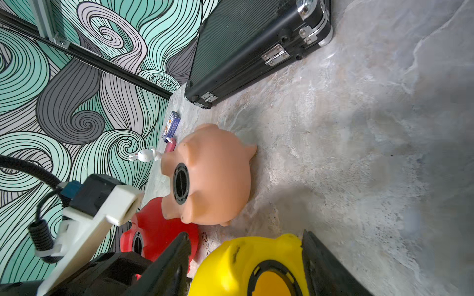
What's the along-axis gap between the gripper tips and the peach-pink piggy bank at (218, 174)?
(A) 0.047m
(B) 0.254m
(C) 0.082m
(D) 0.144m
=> C
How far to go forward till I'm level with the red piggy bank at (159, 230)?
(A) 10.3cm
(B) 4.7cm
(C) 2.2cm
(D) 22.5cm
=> A
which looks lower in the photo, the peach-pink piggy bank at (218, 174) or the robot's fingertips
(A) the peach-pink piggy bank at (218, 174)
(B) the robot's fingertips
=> B
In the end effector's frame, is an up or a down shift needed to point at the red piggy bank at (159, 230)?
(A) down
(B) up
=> A
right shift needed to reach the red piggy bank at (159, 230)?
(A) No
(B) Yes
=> A
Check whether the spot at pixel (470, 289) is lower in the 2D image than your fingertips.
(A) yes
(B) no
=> A
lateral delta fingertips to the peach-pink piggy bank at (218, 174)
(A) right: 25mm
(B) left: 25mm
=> B
